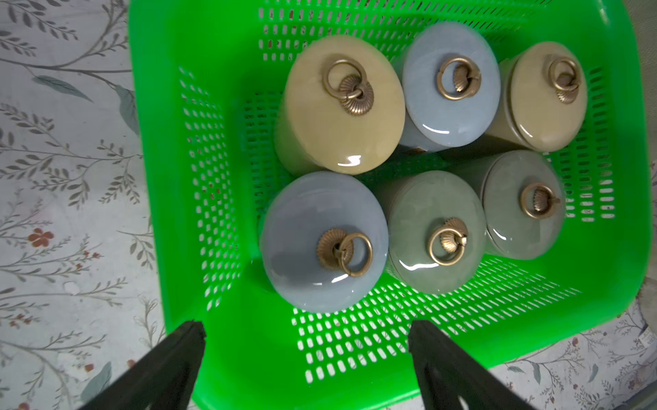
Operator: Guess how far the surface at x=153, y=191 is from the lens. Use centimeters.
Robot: 10.8
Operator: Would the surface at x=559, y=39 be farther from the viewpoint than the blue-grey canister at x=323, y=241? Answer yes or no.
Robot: Yes.
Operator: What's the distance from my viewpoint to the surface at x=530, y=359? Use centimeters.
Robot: 29.3
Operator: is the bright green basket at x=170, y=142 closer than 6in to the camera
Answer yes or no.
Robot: Yes.
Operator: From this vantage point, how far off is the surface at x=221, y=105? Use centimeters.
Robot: 18.9
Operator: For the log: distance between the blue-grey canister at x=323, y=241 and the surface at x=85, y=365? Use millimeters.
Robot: 219
